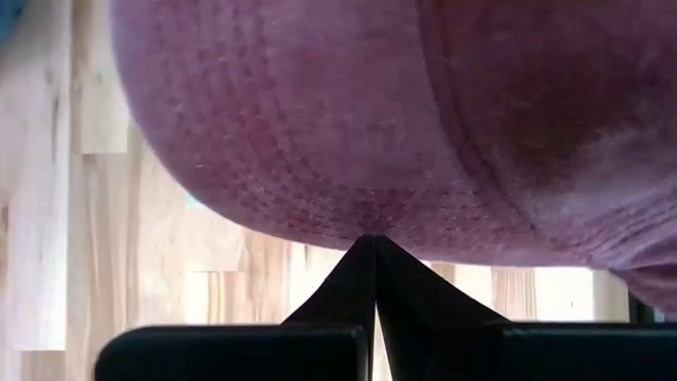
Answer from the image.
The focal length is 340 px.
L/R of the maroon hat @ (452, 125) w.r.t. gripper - right
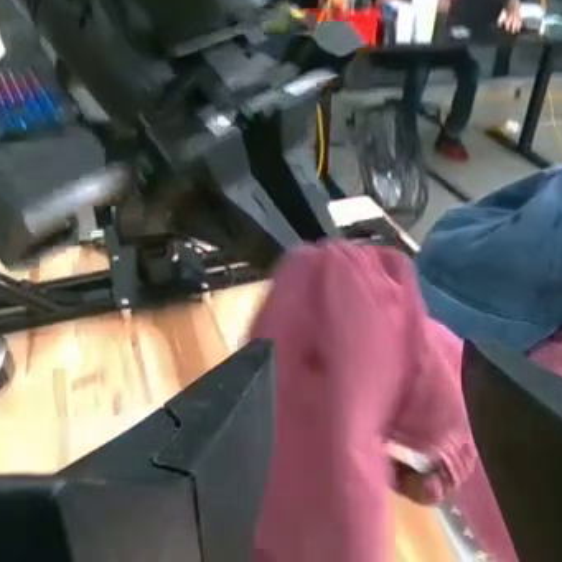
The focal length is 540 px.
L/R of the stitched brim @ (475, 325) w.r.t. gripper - right
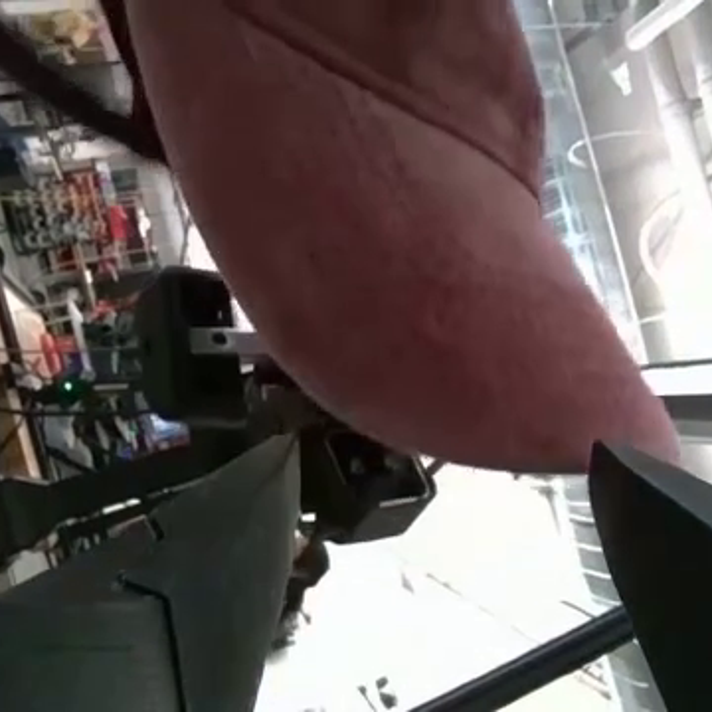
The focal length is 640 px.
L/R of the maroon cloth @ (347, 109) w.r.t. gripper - left
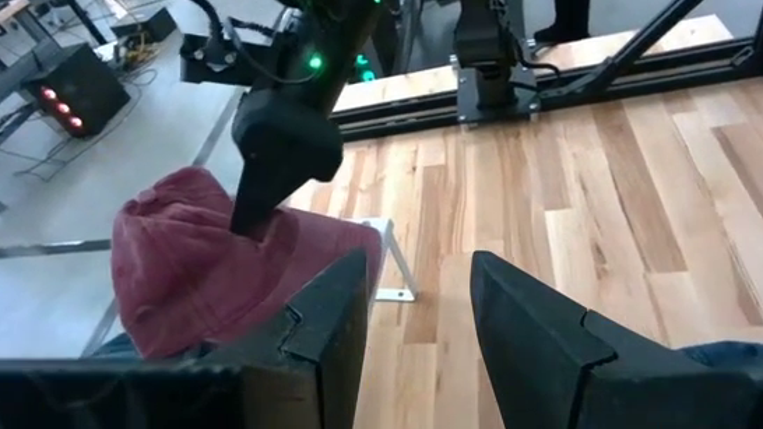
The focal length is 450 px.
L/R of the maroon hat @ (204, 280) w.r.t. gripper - left
